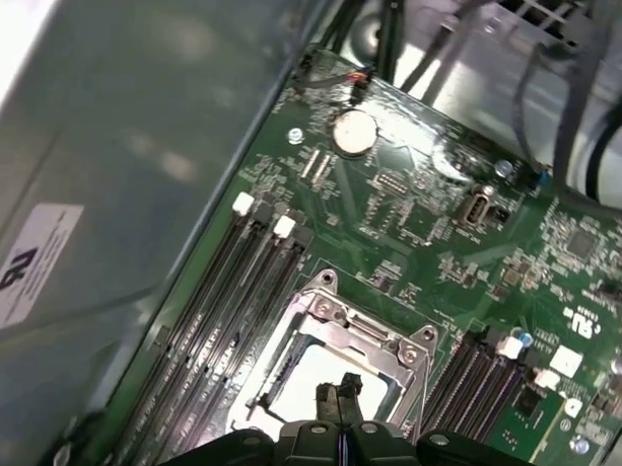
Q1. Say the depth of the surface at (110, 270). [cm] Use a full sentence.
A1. The distance from the camera to the surface at (110, 270) is 12.3 cm.

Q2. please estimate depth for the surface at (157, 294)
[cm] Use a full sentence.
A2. The scene depth at the surface at (157, 294) is 18.5 cm.

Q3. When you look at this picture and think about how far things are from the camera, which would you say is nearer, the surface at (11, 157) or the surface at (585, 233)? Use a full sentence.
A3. Measured from the camera, the closer of the surface at (11, 157) and the surface at (585, 233) is the surface at (11, 157).

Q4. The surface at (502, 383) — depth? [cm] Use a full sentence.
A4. The surface at (502, 383) is at a depth of 18.9 cm.

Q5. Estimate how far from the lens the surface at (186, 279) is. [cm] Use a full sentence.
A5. The surface at (186, 279) appears at a camera distance of 19.2 cm.

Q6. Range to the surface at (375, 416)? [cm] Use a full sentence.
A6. In this image, the depth of the surface at (375, 416) is roughly 18.7 cm.

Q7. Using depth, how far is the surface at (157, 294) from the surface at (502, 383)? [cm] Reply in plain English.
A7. Straight-line distance, the surface at (157, 294) to the surface at (502, 383): 16.8 cm.

